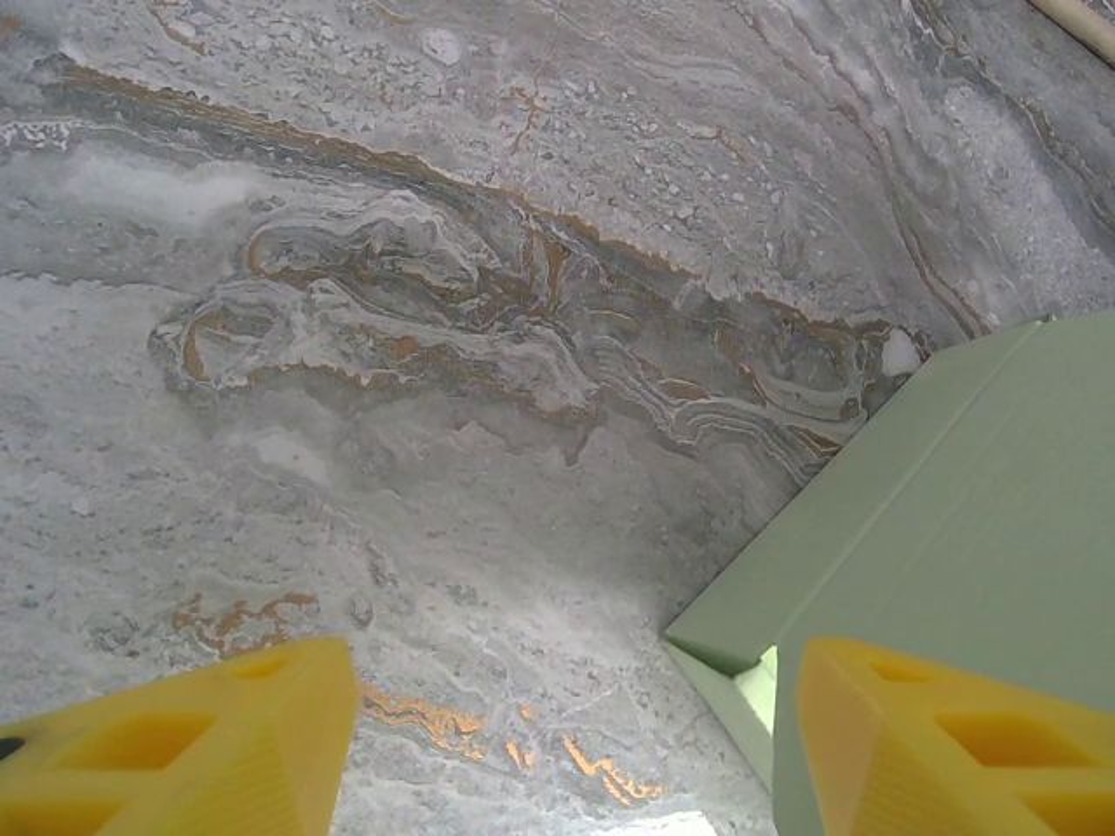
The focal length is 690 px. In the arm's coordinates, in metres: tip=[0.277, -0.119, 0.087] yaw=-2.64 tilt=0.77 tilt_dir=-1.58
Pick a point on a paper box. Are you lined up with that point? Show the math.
Paper box: at (941, 505)
Going straight down, the gripper lands at: (440, 627)
Gap right in the picture ≈ 0.089 m
Gap up in the picture ≈ 0.027 m
Picture right, in the arm's axes = (cos(yaw), sin(yaw)) = (cos(-2.64), sin(-2.64)) = (-0.877, -0.481)
Picture up, in the arm's axes = (-sin(yaw), cos(yaw)) = (0.481, -0.877)
Move = gap right × picture right + gap up × picture up = 0.089 × (-0.877, -0.481) + 0.027 × (0.481, -0.877) = (-0.065, -0.066) m
New position = tip + move = (0.277, -0.119) + (-0.065, -0.066) = (0.212, -0.185) m
Length of the move = √((-0.065)² + (-0.066)²) = 0.093 m
Lined up (within 0.02 m)? 0.093 ≥ 0.02, so no
